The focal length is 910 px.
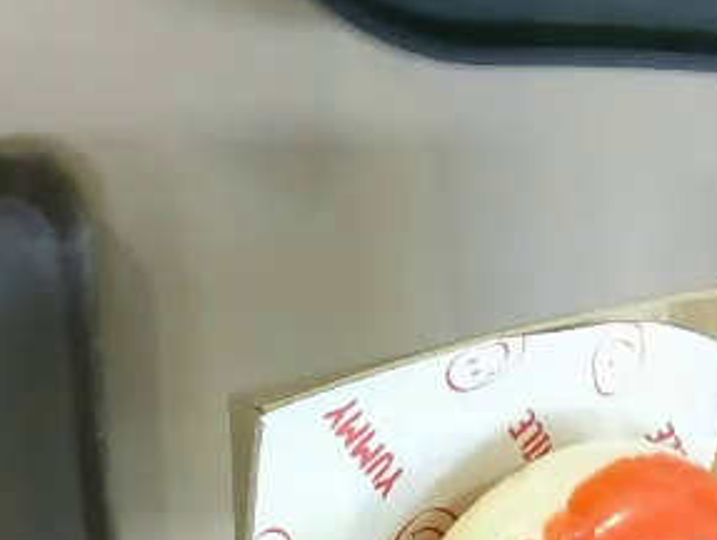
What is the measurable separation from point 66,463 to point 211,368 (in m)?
0.072

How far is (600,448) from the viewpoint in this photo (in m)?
0.164

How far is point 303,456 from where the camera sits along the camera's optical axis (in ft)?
0.459

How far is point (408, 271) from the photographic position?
356 mm

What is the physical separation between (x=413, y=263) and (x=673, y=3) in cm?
15.4

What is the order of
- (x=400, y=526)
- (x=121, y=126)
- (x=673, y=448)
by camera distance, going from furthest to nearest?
(x=121, y=126) → (x=673, y=448) → (x=400, y=526)

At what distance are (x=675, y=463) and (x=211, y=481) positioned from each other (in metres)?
0.235

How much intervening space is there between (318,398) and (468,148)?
22.8cm

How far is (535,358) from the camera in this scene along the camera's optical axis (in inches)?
6.22

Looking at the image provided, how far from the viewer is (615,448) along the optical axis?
165 mm

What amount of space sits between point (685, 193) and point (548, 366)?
234 millimetres

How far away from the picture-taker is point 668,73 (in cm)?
35.4

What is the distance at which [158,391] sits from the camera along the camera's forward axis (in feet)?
1.158

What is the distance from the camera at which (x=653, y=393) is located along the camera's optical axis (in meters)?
0.172

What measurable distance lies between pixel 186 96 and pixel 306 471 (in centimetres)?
22.7

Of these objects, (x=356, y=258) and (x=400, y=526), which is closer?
(x=400, y=526)

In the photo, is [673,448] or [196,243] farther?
[196,243]

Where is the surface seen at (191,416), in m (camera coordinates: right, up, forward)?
(-0.067, -0.058, 0.356)

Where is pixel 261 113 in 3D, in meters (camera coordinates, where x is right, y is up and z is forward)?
(-0.036, 0.060, 0.341)

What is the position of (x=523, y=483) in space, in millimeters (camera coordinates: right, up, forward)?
(30, -37, 157)

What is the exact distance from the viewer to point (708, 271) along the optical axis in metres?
0.369

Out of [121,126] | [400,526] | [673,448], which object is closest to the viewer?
[400,526]
